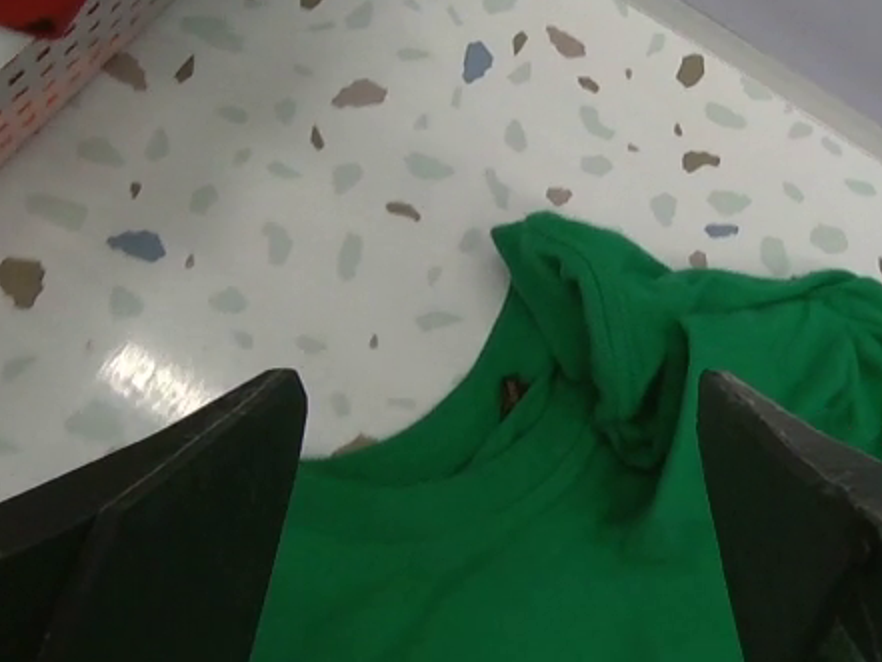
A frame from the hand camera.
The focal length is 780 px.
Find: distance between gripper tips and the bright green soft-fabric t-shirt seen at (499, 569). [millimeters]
approximately 148 mm

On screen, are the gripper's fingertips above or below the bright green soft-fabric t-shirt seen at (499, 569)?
above

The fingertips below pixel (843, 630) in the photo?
no

